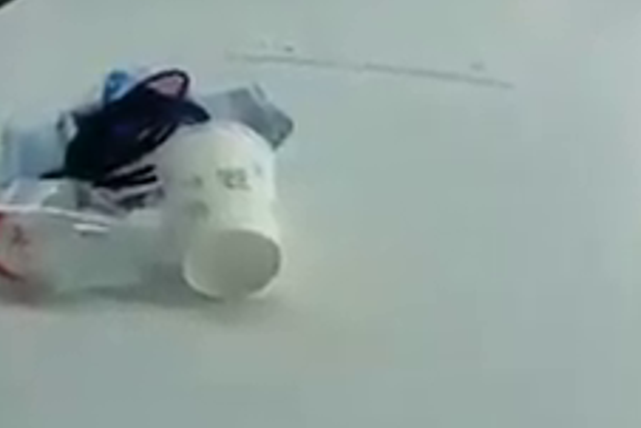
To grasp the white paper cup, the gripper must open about 6.0 cm.
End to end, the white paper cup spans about 10.2 cm.
